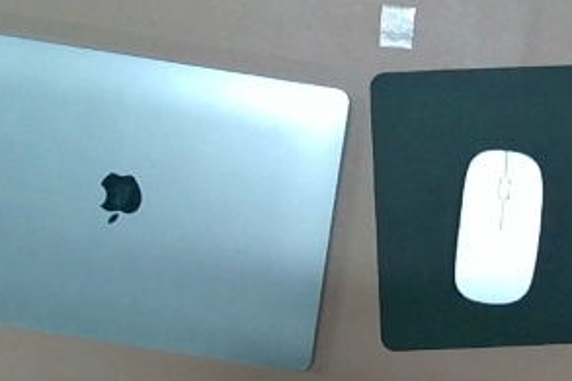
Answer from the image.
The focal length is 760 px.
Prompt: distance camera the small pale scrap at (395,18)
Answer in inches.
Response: Maybe 21.5 inches.

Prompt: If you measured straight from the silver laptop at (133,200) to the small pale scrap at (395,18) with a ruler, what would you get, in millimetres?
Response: Approximately 231 millimetres.

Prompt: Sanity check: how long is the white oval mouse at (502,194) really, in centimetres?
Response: I make the white oval mouse at (502,194) about 11.5 centimetres.

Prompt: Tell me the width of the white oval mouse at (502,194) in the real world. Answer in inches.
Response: Probably around 2.3 inches.

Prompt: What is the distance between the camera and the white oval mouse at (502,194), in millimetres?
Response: 558 millimetres.

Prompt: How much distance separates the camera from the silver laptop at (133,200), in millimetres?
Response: 550 millimetres.

